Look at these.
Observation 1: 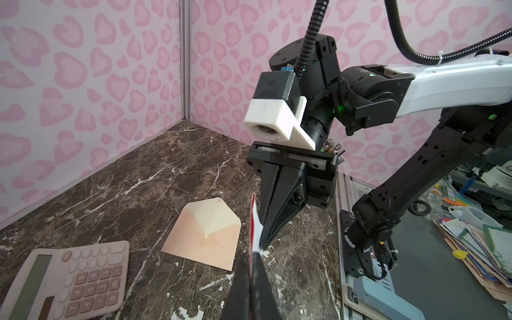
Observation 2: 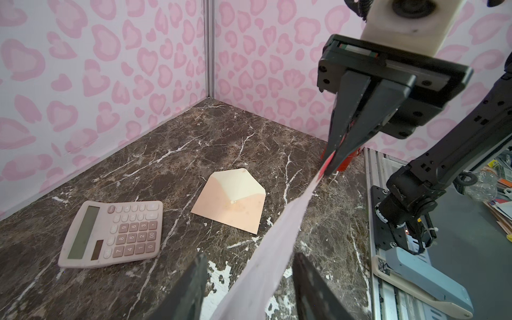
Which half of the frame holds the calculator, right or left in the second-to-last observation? left
